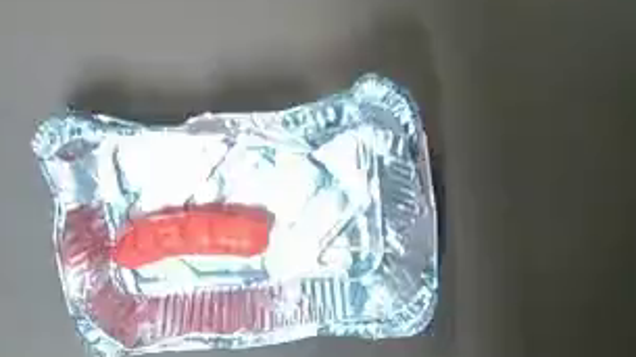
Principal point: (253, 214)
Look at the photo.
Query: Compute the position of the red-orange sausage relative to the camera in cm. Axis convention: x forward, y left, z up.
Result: (51.0, 3.8, -1.4)
